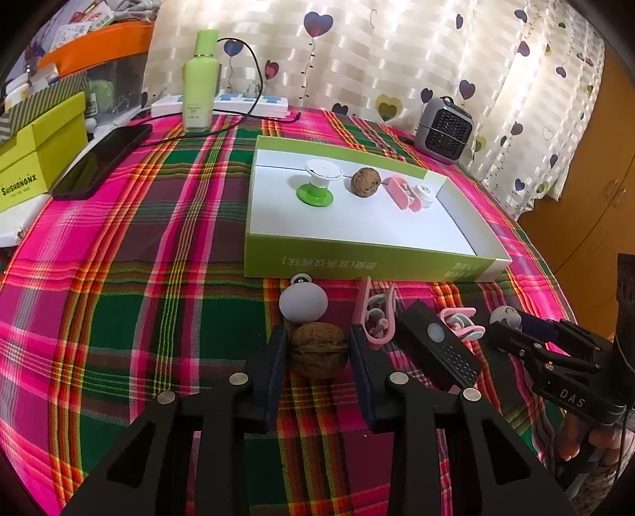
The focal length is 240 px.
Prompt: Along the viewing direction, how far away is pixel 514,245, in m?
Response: 0.293m

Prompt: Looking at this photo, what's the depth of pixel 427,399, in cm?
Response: 6.4cm

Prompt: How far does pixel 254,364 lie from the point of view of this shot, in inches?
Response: 3.4in

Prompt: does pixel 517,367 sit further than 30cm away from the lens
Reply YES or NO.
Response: NO

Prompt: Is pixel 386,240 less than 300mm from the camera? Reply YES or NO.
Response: YES

